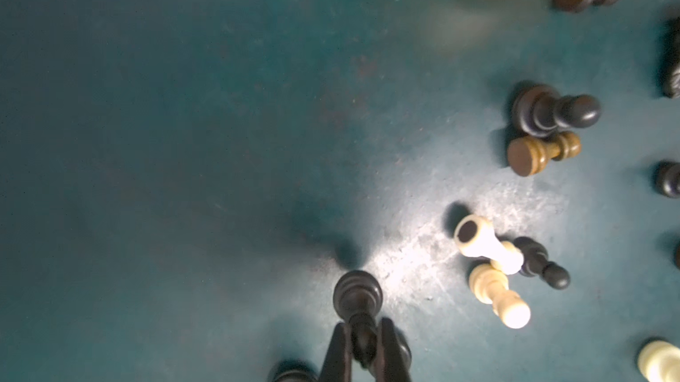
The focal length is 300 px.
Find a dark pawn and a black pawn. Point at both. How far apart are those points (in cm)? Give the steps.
Dark pawn: at (539, 265), depth ≈ 12.7 cm
Black pawn: at (545, 113), depth ≈ 11.6 cm
Gap across the image ≈ 5.8 cm
Depth gap = 12.7 - 11.6 = 1.1 cm
Distance = sqrt(gap across the image^2 + depth gap^2) = sqrt(5.8^2 + 1.1^2) = 5.9 cm
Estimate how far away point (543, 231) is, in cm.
13.8
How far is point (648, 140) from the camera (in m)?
0.134
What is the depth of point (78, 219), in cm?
12.4
